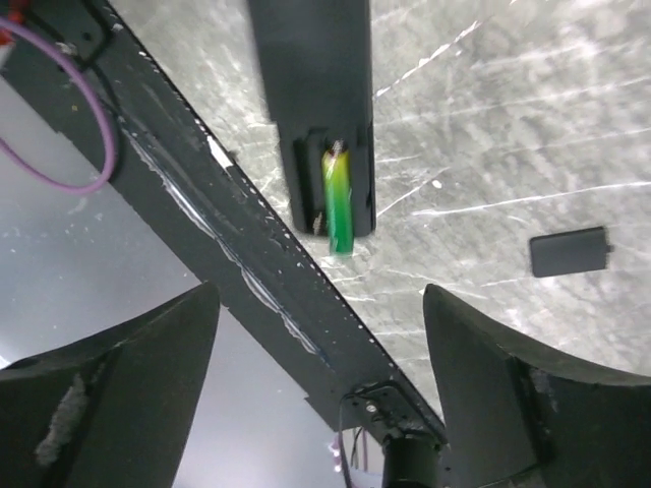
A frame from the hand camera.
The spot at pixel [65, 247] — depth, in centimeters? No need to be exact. 43 centimeters
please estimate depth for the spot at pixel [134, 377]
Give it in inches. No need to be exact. 3 inches
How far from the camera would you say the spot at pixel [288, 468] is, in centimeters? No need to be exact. 56 centimeters
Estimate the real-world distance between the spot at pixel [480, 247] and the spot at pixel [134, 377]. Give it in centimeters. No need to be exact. 31 centimeters
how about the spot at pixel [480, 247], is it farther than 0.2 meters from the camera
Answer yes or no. yes
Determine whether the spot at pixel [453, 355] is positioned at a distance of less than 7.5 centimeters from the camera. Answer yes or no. no
